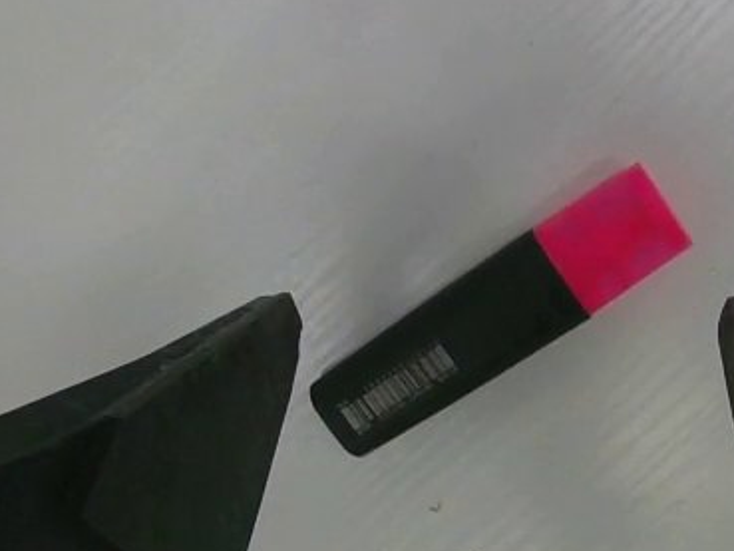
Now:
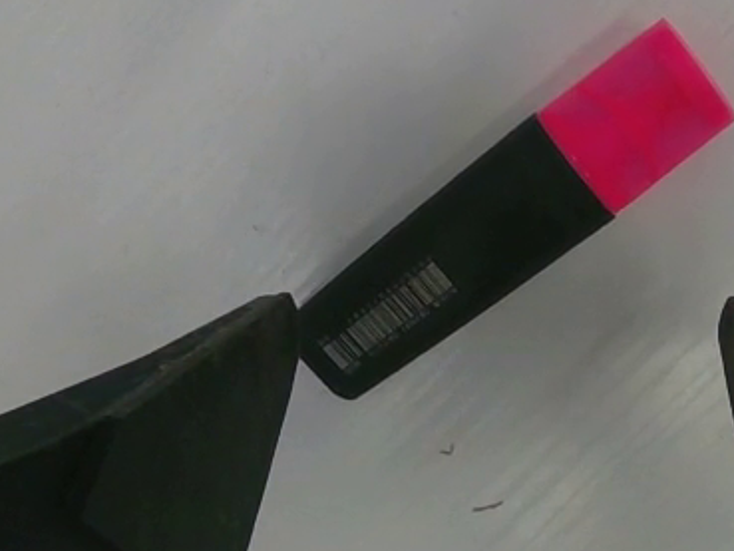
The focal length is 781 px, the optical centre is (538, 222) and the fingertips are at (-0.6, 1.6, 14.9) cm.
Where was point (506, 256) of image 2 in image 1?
[500, 343]
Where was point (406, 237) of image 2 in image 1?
[419, 322]
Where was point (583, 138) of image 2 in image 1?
[570, 251]
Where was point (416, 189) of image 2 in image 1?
[429, 283]
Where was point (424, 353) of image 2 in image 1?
[425, 419]
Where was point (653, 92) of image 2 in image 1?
[627, 218]
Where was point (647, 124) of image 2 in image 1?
[621, 244]
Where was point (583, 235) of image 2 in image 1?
[564, 330]
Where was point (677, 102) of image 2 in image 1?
[646, 227]
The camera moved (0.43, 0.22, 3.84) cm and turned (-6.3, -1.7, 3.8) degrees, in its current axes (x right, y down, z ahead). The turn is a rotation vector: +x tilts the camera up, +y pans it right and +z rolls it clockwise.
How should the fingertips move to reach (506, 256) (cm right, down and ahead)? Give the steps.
Same point in image 1: (500, 343)
Lens distortion: small
Corrected for the turn = (500, 343) rotated by (6.3, 1.7, -3.8) degrees = (529, 258)
Shift in x = 529 - 506 = 23 px
Pixels from centre = 529 - 538 = -9 px
Depth = (focal length × move right - pixels from centre × move ahead) / shift = (781 × 0.43 - (-9) × 3.84) / 23 = (335.83 - (-34.56)) / 23 = 370.39 / 23 = 16.1 cm
Right of the camera = (x - centre x) × depth / focal length = (506 - 538) × 16.1 / 781 = -0.7 cm
Down from the camera = (y - centre y) × depth / focal length = (256 - 222) × 16.1 / 781 = 0.7 cm
From the fingertips = (right, down, depth) - fingertips = (-0.7, 0.7, 16.1) - (-0.6, 1.6, 14.9) = (-0.1, -0.9, 1.2) cm
Between the fingers? maybe
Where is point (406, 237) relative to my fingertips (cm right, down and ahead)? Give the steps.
Same point in image 1: (419, 322)
Lens distortion: small
Corrected for the turn = (419, 322) rotated by (6.3, 1.7, -3.8) degrees = (447, 242)
Shift in x = 447 - 406 = 41 px
Pixels from centre = 447 - 538 = -91 px
Depth = (focal length × move right - pixels from centre × move ahead) / shift = (781 × 0.43 - (-91) × 3.84) / 41 = (335.83 - (-349.44)) / 41 = 685.27 / 41 = 16.7 cm
Right of the camera = (x - centre x) × depth / focal length = (406 - 538) × 16.7 / 781 = -2.8 cm
Down from the camera = (y - centre y) × depth / focal length = (237 - 222) × 16.7 / 781 = 0.3 cm
From the fingertips = (right, down, depth) - fingertips = (-2.8, 0.3, 16.7) - (-0.6, 1.6, 14.9) = (-2.2, -1.3, 1.8) cm
Between the fingers? no
